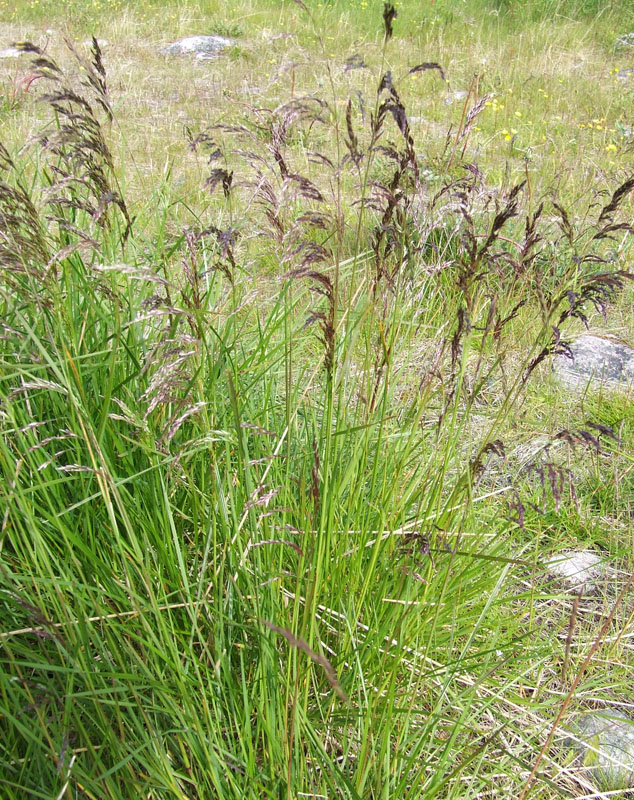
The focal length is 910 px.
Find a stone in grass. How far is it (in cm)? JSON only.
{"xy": [198, 47], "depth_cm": 483.1}
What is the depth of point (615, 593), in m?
2.254
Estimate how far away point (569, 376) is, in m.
2.631
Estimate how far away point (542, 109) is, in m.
3.948
